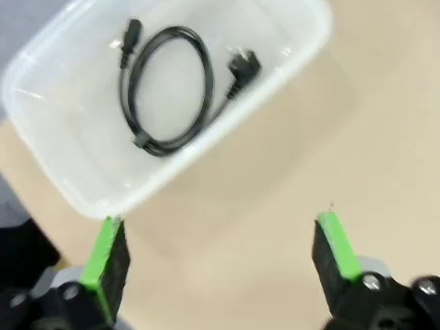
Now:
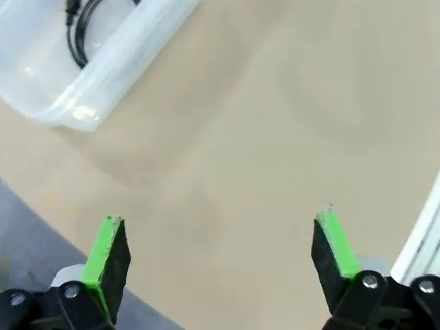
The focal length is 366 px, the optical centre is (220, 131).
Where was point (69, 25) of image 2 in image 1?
[123, 68]
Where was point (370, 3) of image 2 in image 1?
[432, 133]
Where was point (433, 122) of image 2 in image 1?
[437, 263]
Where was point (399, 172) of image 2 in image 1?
hidden
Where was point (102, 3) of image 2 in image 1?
[164, 47]
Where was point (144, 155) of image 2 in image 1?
[181, 233]
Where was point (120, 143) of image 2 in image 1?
[158, 214]
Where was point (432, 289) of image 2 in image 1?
on the gripper
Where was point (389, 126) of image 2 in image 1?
[401, 260]
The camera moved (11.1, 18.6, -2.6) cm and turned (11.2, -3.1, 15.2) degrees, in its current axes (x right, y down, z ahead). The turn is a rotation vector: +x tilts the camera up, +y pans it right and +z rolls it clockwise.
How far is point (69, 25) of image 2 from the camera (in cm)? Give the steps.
In image 1: (123, 68)
Lens distortion: too large to triangulate
Estimated depth: about 46.4 cm
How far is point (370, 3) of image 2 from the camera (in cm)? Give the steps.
In image 1: (432, 133)
Lens distortion: too large to triangulate
Estimated depth: about 45.8 cm
